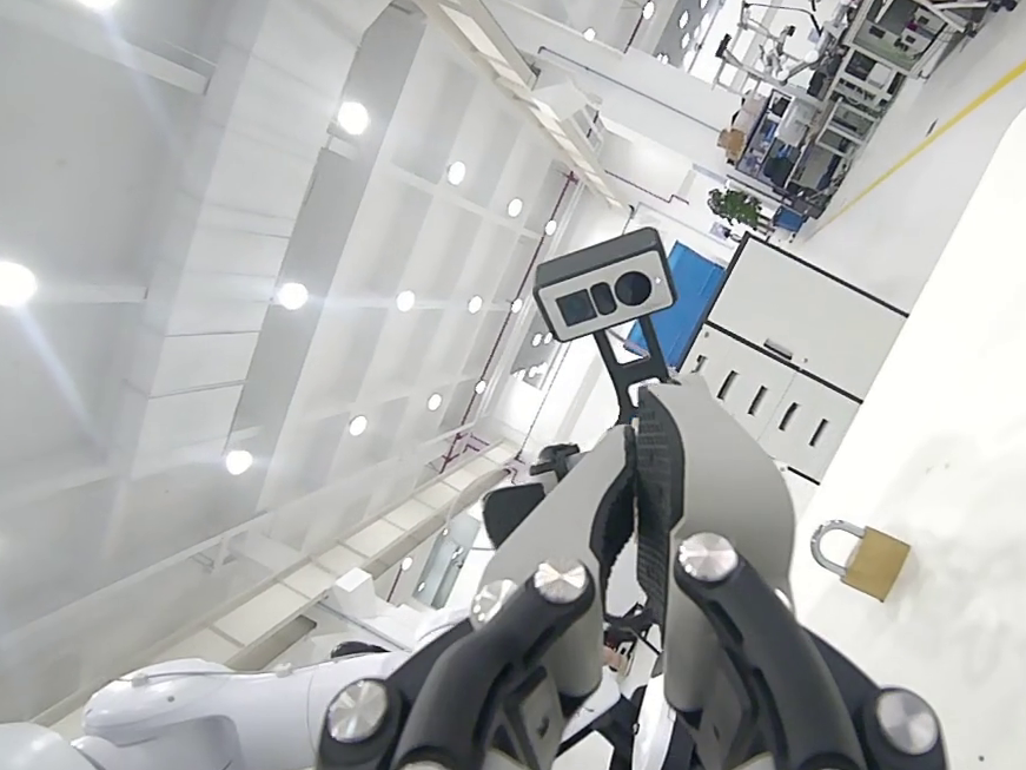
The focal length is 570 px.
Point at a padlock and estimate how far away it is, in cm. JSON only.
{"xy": [875, 563], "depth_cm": 38.9}
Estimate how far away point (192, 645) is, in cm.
422.4
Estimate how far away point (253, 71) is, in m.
2.917
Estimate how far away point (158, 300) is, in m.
3.102
